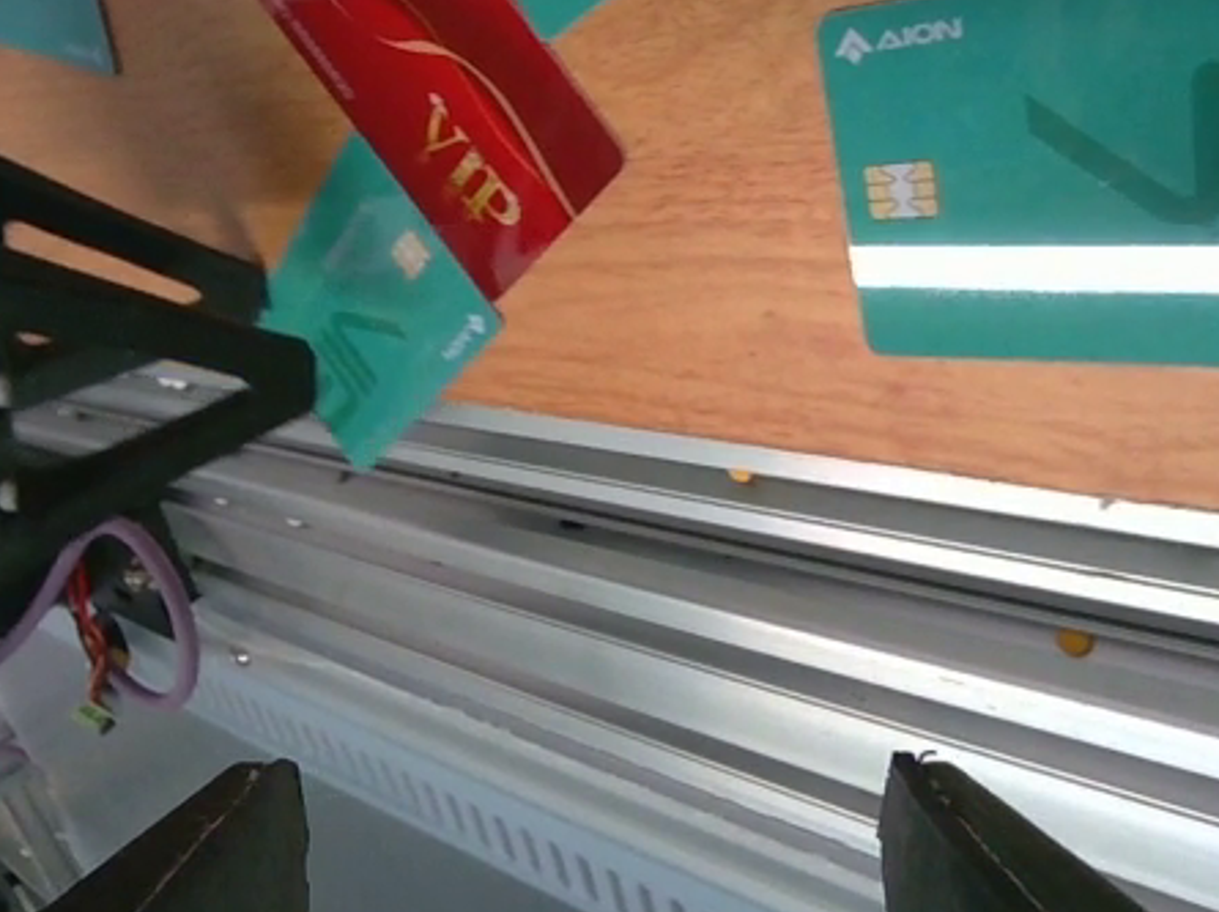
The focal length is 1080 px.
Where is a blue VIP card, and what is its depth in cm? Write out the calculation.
Pixel: (384, 305)
Endpoints: (302, 230), (435, 401)
Apparent span = √((435 - 302)² + (401 - 230)²) = 217 px
Real span ≈ 5.2 cm
Distance = focal length × real span / apparent span = 1080 × 5.2 / 217 = 25.9 cm
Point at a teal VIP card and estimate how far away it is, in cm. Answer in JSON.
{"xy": [1192, 154], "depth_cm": 13.4}
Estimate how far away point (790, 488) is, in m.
0.208
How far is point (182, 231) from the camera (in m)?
0.295
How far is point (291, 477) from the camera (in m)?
0.327
